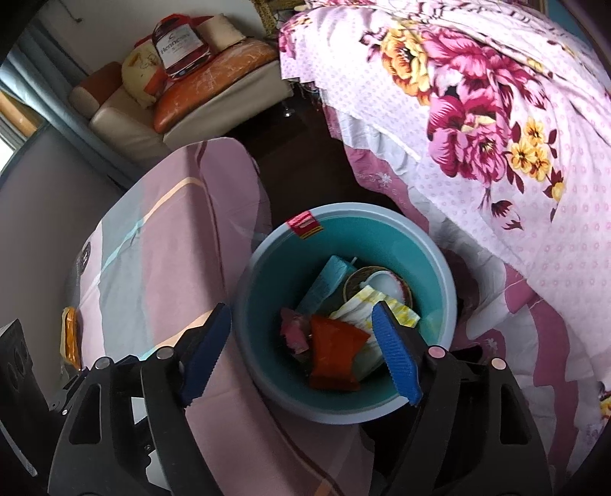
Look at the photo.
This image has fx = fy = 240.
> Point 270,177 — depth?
100.0 cm.
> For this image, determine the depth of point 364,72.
26.3 cm.
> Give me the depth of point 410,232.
22.6 cm.
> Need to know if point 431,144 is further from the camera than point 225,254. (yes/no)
No.
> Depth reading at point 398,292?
31.8 cm.
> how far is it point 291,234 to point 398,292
17.7 cm.
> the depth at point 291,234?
28.2 cm.
